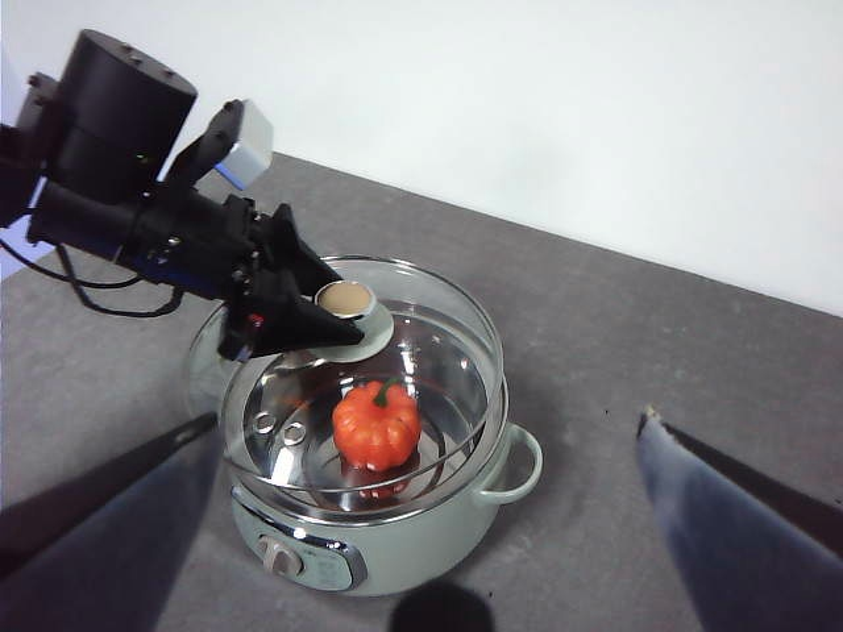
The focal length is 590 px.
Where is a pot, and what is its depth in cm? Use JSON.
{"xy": [329, 526], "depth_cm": 41.1}
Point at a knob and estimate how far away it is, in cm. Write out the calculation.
Location: (282, 560)
Edge pixels: (258, 547), (300, 572)
Apparent size = √((300 - 258)² + (572 - 547)²) = 49 px
True size ≈ 3.7 cm
Distance = focal length · true size / apparent size = 590 · 3.7 / 49 = 44.6 cm
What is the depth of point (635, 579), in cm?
51.6
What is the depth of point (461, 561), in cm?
52.9
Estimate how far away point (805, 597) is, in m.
0.082
